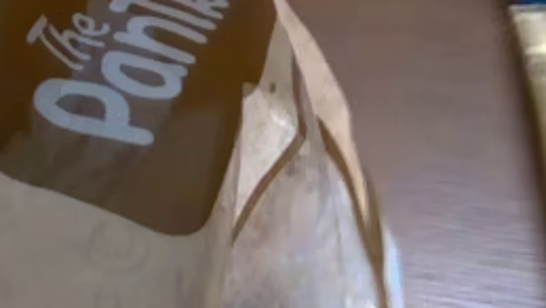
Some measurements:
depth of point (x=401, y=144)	21.7 centimetres.
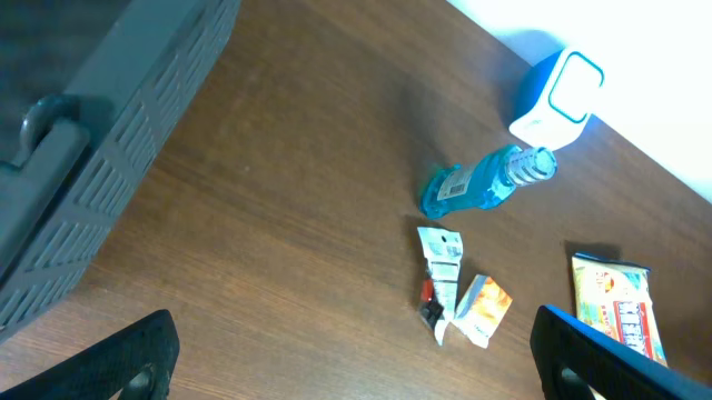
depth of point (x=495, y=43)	56.6 centimetres.
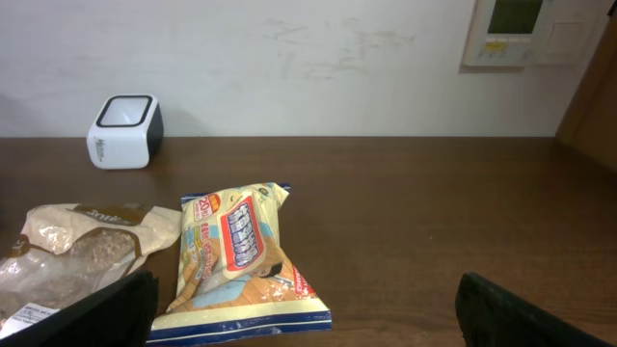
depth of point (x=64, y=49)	54.3 centimetres.
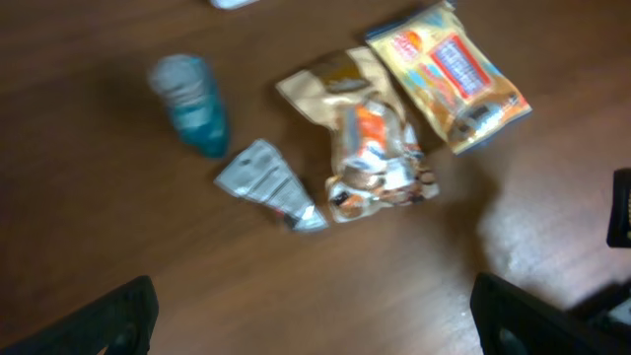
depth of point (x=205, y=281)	39.1 centimetres.
